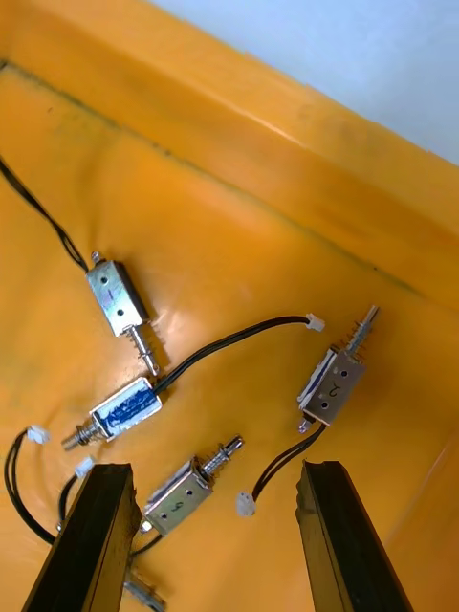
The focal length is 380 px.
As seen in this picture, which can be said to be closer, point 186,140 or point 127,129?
point 186,140

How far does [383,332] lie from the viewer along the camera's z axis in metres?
0.17

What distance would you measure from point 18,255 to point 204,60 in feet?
0.41

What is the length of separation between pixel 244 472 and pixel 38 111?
0.19 m

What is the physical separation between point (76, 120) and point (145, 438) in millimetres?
150

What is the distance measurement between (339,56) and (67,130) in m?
0.13

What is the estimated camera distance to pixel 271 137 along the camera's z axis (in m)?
0.10

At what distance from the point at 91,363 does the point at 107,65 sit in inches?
4.76

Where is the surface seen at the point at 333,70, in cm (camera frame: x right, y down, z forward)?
(5.0, -10.1, 16.6)

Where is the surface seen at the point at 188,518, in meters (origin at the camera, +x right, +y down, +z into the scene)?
(-0.015, 0.103, 0.173)

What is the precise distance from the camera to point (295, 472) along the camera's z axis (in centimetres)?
16.9

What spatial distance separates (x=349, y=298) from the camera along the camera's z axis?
166mm

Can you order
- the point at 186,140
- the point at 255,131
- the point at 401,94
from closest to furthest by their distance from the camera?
the point at 255,131 → the point at 186,140 → the point at 401,94

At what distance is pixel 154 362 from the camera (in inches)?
6.32

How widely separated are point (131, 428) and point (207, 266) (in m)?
0.08

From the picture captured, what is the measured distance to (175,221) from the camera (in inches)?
6.69

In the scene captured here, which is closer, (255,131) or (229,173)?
(255,131)

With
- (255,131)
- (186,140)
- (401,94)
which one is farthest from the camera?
(401,94)

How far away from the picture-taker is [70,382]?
17.5 cm

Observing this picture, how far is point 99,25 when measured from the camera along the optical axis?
0.339 ft

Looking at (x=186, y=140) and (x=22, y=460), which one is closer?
(x=186, y=140)

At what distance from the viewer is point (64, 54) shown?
128 millimetres

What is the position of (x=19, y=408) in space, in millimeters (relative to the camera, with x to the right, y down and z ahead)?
(-95, 53, 177)
